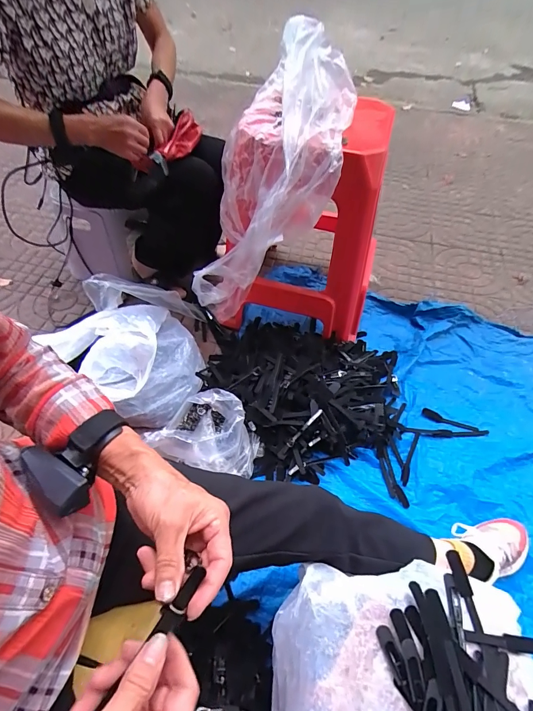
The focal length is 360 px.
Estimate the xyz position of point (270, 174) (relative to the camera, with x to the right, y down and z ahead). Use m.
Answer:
(0.009, -0.357, 0.739)

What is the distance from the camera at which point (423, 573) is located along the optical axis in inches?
20.83

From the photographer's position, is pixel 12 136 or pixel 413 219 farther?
pixel 413 219

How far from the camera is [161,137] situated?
34.44 inches

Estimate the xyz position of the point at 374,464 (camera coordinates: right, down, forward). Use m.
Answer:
(0.255, 0.260, 0.836)

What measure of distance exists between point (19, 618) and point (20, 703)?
9.9 cm

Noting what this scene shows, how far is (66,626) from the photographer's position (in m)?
0.308

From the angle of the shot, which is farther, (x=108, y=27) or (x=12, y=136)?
(x=108, y=27)

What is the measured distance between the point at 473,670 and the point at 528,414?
0.747m

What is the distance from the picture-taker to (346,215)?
80.6 cm

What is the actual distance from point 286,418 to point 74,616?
1.827 feet

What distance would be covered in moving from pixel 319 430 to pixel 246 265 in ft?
1.334

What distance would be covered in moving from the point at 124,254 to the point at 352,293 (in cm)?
71.5

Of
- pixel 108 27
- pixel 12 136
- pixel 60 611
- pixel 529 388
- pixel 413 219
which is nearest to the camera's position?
pixel 60 611

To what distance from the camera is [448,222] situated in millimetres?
1548

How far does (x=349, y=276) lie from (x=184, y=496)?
0.737 metres

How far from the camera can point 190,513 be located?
0.948ft

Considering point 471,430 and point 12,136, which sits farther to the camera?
point 471,430

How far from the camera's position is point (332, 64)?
771mm

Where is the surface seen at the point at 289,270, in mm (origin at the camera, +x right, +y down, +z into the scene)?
(75, -269, 1177)

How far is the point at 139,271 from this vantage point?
112.8 cm

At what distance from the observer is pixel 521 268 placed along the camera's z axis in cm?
136.5

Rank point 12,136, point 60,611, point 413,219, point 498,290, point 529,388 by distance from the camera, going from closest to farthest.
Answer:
point 60,611 → point 12,136 → point 529,388 → point 498,290 → point 413,219
